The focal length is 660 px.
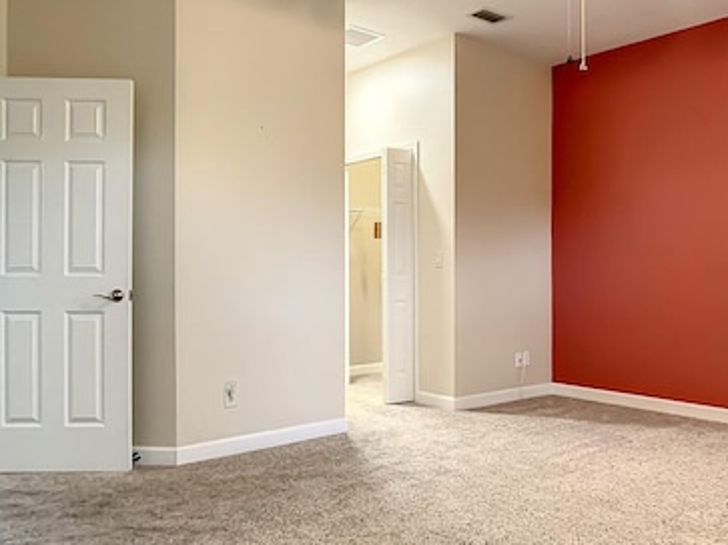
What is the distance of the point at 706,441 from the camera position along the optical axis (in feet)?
12.6

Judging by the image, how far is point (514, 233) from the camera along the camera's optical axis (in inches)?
214

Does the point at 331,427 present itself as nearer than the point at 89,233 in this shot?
No

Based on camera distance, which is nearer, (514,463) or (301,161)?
(514,463)

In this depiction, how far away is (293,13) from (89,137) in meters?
1.46

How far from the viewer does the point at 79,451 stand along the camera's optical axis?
3591mm

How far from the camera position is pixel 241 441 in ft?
12.8

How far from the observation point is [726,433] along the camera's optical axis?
13.3 feet

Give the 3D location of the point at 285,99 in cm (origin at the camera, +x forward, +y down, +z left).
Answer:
(416, -107, 46)

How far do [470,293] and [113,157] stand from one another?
9.06ft

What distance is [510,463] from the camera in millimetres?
3514

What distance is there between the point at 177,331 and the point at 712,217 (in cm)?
370

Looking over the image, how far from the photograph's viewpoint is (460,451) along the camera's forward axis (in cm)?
380

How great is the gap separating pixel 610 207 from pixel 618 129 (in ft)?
2.06

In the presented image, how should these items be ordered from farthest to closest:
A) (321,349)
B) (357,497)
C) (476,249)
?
(476,249) > (321,349) > (357,497)

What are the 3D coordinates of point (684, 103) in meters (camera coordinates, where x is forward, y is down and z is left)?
(4.71, -1.26, -2.39)

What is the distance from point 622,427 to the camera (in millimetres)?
4260

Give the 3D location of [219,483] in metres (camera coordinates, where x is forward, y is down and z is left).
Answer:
(3.32, 1.04, 0.70)

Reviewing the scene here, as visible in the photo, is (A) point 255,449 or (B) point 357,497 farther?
(A) point 255,449

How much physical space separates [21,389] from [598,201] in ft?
13.9

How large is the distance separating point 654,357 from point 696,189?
1.31 m

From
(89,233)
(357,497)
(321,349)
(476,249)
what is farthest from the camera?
(476,249)

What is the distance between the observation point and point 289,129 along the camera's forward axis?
164 inches
